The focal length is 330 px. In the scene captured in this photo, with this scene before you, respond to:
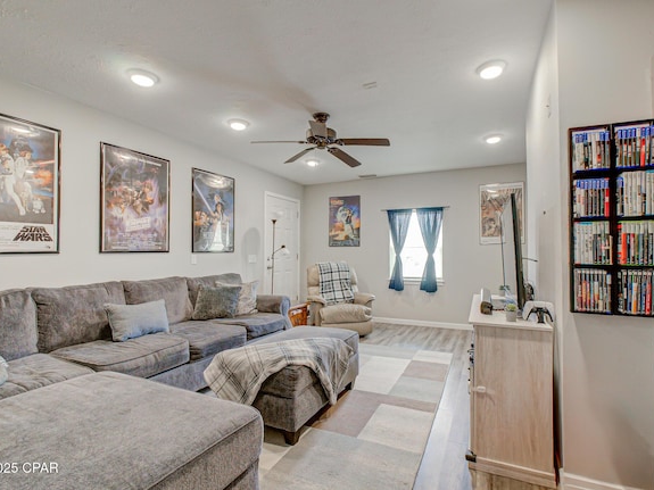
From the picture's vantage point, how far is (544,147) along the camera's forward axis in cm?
213

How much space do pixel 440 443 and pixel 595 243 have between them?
1.54m

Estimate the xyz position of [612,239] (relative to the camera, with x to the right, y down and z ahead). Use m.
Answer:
(1.36, -0.03, 1.52)

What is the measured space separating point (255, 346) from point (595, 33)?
274cm

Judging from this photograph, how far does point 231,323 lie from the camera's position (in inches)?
140

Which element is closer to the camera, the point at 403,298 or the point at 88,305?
the point at 88,305

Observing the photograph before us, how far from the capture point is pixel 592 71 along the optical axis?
1.61 metres

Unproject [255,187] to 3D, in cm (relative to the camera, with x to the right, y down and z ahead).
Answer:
(-113, -92, 532)

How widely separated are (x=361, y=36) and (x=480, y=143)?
2.62 metres

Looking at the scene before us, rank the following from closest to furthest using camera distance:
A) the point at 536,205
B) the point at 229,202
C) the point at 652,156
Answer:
1. the point at 652,156
2. the point at 536,205
3. the point at 229,202

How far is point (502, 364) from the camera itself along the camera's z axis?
186cm

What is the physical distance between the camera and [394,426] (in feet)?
7.68

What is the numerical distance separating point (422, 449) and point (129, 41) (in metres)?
3.21

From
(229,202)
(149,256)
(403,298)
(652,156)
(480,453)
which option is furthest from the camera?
(403,298)

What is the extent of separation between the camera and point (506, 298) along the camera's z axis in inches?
91.0

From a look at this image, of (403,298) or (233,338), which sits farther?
(403,298)

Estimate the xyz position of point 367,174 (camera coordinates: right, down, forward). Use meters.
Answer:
(0.72, -1.22, 5.73)

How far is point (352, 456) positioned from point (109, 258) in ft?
9.55

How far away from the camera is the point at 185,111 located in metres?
3.28

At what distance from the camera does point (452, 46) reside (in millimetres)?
2148

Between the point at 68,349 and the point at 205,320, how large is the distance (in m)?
1.30

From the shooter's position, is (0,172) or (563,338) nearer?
(563,338)

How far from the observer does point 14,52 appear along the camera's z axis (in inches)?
91.8
